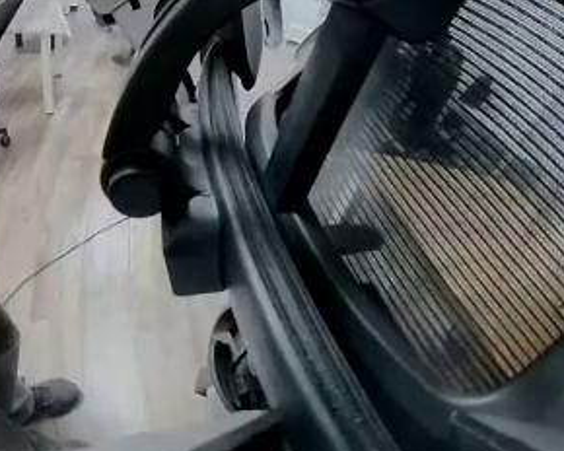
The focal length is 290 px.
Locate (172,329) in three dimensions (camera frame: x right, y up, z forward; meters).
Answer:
(-0.428, -0.377, 1.084)

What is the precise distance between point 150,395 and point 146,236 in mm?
700

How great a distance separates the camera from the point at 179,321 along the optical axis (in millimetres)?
1114

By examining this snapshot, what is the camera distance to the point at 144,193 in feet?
0.918

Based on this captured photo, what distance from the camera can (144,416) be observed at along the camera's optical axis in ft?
2.787

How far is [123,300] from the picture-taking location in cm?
111.6

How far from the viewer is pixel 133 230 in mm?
1355

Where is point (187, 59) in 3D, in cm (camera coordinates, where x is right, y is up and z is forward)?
(-8.1, 13.5, 23.5)

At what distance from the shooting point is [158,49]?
0.223 meters

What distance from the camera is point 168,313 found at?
112.5 centimetres

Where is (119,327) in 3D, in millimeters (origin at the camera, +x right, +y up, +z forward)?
(-618, -352, 1039)

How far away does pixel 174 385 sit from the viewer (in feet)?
3.098

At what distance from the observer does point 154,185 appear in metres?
0.276
